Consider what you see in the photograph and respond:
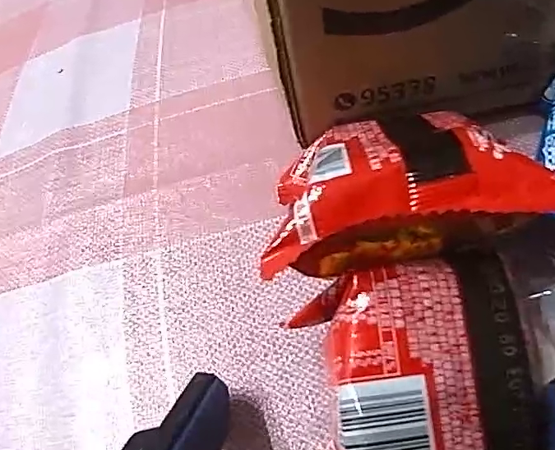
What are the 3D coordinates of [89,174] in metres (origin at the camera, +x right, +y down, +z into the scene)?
(-0.089, -0.024, 0.227)

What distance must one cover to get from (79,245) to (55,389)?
0.062m

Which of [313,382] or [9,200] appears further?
[9,200]

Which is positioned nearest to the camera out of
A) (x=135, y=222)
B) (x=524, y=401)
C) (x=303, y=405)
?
(x=524, y=401)

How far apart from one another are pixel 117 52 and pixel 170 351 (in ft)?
0.646

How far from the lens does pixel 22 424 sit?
0.532 feet

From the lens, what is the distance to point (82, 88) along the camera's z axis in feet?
0.891

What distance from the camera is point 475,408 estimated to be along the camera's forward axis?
10.2cm

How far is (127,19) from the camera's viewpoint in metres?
0.309

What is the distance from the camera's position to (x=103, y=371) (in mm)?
168

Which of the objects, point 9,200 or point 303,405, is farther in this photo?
point 9,200

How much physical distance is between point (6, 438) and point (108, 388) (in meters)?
0.051

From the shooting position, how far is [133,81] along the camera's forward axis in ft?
0.859

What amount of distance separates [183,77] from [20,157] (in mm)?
99

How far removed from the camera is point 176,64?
262 mm

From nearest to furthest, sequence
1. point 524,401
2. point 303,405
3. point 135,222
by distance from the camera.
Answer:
point 524,401 < point 303,405 < point 135,222

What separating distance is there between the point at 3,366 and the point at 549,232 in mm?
212

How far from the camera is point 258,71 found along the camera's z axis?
0.245 meters

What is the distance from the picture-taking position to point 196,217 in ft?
0.650

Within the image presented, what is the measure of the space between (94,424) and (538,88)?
0.710 feet

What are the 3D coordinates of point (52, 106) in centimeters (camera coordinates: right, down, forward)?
(-13.3, -6.8, 26.9)

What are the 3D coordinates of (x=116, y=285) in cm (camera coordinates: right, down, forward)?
(-6.3, 2.2, 18.8)

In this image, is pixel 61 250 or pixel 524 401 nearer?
pixel 524 401
